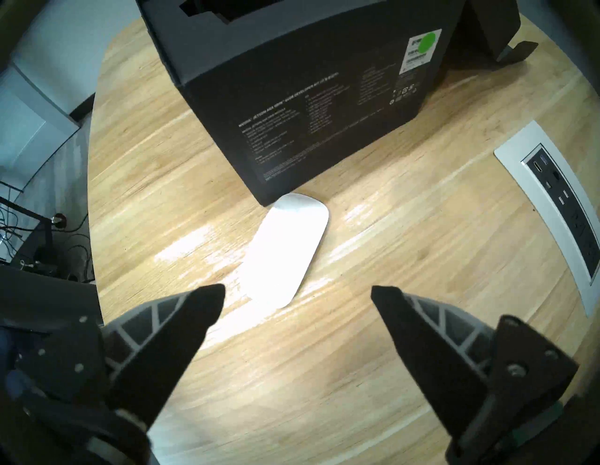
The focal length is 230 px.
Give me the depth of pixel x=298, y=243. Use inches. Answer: Seen from the camera, pixel x=298, y=243 lies at a depth of 8.2 inches.
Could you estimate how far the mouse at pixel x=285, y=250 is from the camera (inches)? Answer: From the viewpoint of this photo, the mouse at pixel x=285, y=250 is 8.2 inches away.
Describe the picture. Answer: An open gripper is over a light wooden table holding a white computer mouse, a black box with printed text and a built-in power outlet panel.
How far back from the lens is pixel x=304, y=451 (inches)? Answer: The depth of pixel x=304, y=451 is 6.7 inches.
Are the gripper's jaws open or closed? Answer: Open
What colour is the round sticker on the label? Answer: Green
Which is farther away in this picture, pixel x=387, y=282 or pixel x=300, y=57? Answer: Ranking pixel x=387, y=282 and pixel x=300, y=57 by depth, the farther comes out as pixel x=387, y=282.
